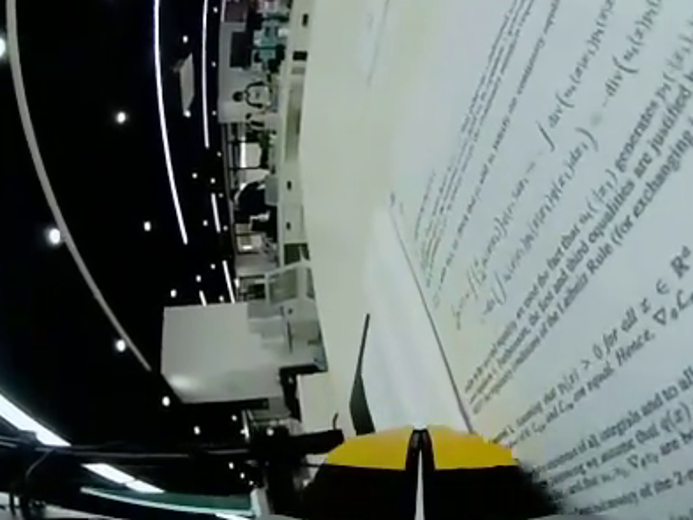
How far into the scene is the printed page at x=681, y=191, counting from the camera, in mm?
Roughly 41 mm
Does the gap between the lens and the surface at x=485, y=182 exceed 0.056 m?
Yes
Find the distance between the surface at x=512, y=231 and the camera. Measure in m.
Roughly 0.093 m
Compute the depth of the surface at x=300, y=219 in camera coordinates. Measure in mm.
Roughly 2670 mm
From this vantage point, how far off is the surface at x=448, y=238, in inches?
Roughly 5.3 in
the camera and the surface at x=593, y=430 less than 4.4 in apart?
Yes
